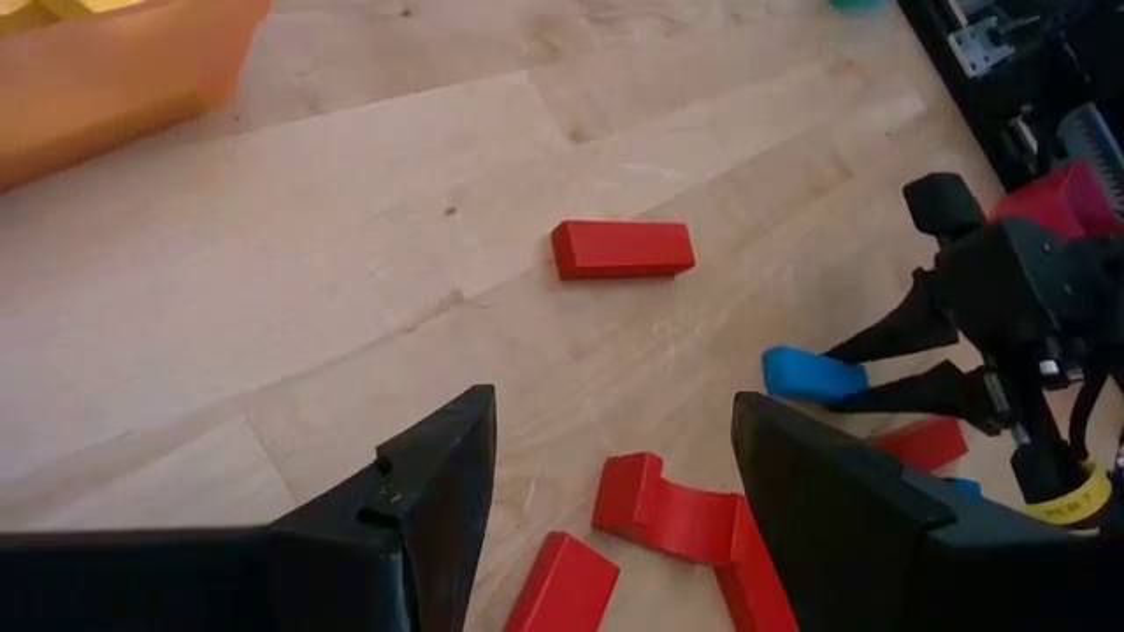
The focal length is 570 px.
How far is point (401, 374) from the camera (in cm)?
21.8
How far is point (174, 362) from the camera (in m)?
0.182
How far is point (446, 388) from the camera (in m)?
0.226
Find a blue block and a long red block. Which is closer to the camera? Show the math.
Blue block: at (805, 376), depth ≈ 32.0 cm
Long red block: at (926, 445), depth ≈ 36.0 cm
Comparison: 32.0 < 36.0
Closer: blue block
